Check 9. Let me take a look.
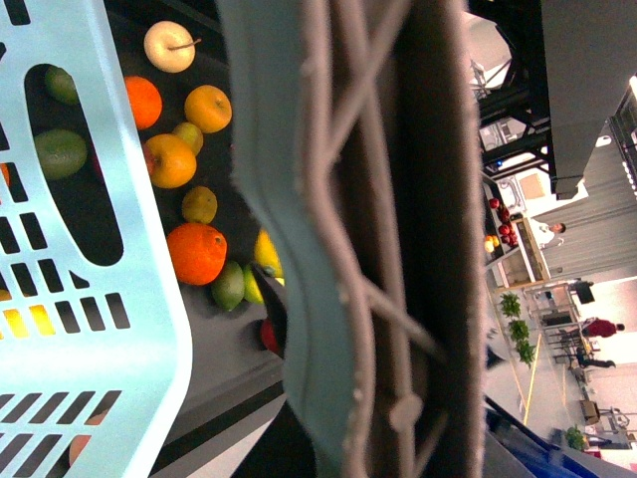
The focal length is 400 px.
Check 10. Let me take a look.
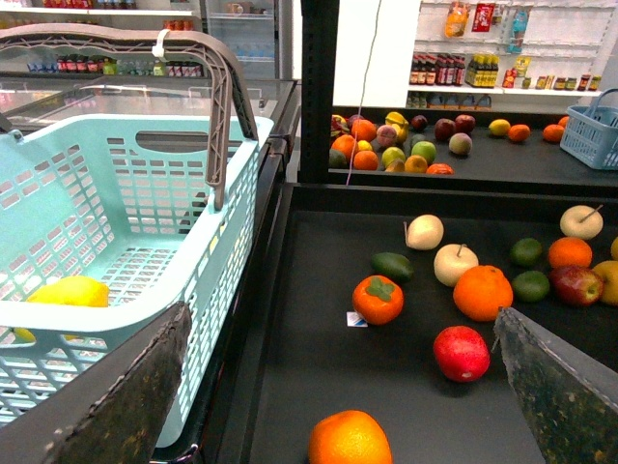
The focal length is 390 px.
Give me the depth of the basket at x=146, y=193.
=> 55 cm
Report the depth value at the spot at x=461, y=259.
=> 74 cm
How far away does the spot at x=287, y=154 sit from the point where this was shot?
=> 104 cm
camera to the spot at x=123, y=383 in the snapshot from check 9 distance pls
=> 22 cm
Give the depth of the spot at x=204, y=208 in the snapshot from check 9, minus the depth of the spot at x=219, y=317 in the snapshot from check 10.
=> 21 cm
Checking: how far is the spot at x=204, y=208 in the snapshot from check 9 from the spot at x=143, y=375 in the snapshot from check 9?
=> 41 cm
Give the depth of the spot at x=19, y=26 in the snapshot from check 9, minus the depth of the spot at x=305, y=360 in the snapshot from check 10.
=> -41 cm
